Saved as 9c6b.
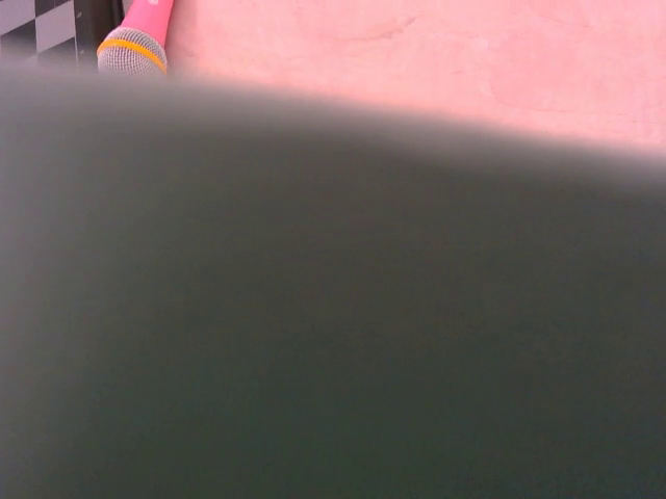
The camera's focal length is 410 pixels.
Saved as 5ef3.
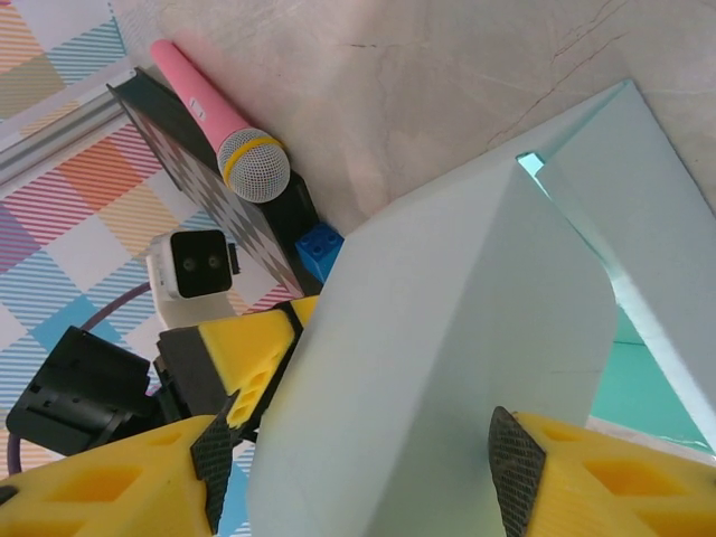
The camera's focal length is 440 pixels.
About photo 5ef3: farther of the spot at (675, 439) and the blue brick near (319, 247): the blue brick near (319, 247)
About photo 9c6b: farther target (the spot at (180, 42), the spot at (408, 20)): the spot at (180, 42)
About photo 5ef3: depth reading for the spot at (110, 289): 67 cm
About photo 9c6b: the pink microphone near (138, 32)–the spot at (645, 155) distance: 36 cm
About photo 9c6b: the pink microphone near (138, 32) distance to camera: 32 cm
